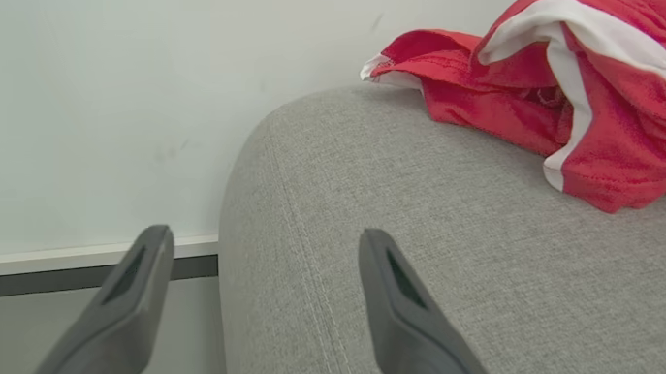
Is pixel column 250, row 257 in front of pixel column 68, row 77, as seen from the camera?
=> yes
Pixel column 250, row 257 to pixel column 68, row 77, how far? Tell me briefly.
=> Roughly 12.5 in.
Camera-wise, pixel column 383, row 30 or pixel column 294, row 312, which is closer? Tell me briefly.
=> Going with pixel column 294, row 312.
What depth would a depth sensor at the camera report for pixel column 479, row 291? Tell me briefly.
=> About 8.2 in from the camera.
